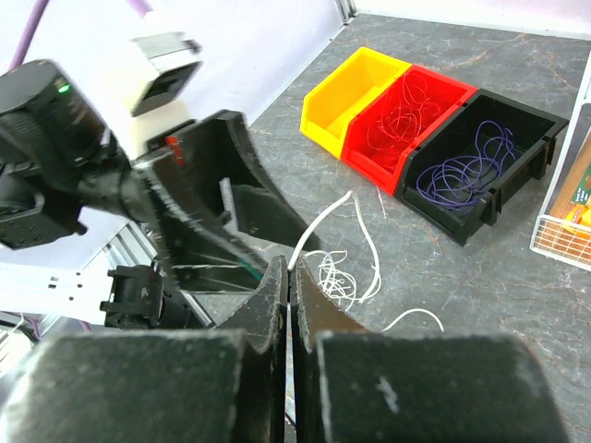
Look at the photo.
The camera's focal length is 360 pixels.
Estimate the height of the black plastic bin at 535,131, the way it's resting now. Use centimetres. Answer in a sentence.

The black plastic bin at 535,131 stands 7.9 centimetres high.

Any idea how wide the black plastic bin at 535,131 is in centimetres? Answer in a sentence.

For the black plastic bin at 535,131, the width is 12.8 centimetres.

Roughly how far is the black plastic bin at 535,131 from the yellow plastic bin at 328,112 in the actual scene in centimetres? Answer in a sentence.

The direct distance between the black plastic bin at 535,131 and the yellow plastic bin at 328,112 works out to 33.6 centimetres.

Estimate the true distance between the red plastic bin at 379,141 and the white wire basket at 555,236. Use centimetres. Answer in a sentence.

The red plastic bin at 379,141 and the white wire basket at 555,236 sit about 28.8 centimetres from each other.

